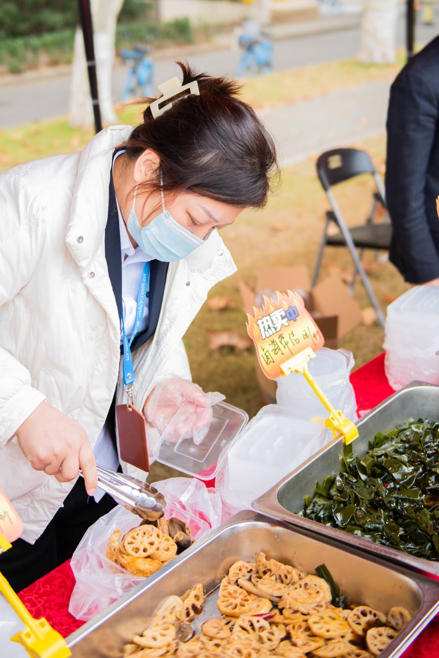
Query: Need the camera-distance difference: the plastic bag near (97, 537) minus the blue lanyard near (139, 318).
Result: Approximately -0.8 feet.
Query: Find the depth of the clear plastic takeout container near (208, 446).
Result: Approximately 4.4 feet.
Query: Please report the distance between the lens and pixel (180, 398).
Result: Approximately 4.6 feet.
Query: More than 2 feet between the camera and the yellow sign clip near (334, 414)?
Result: Yes.
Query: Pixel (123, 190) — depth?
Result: Approximately 4.4 feet.
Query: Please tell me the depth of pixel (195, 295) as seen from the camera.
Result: Approximately 4.8 feet.
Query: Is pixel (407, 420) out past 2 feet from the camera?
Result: Yes.
